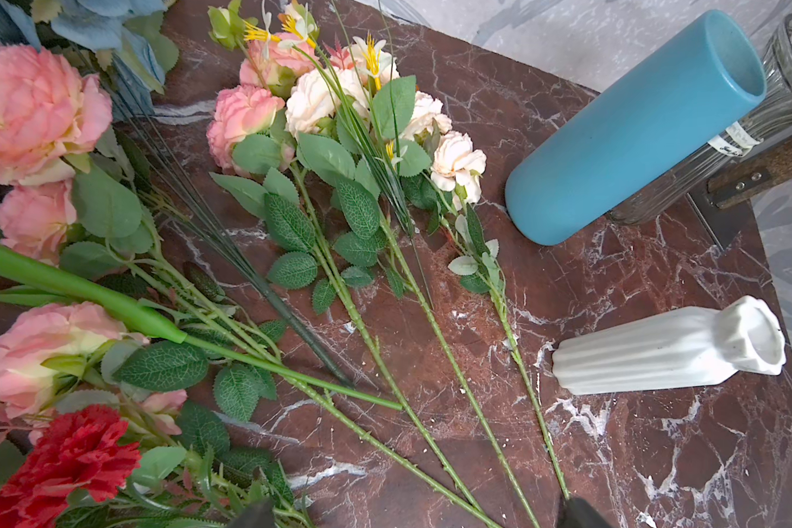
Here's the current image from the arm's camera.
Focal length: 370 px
Suppose the white ribbed vase at (688,346) is pushed on its right side, camera view. Does it slide toward the red flower at (77,457)?
[1] yes [2] no
[1] yes
Moving straight at a fixed speed, which of the blue vase at (696,86) or the red flower at (77,457) would take the camera more seconds to touch?
[1] the red flower [2] the blue vase
[2] the blue vase
Which is nearer the right edge of the frame, the red flower at (77,457) or the white ribbed vase at (688,346)?
[1] the white ribbed vase [2] the red flower
[1] the white ribbed vase
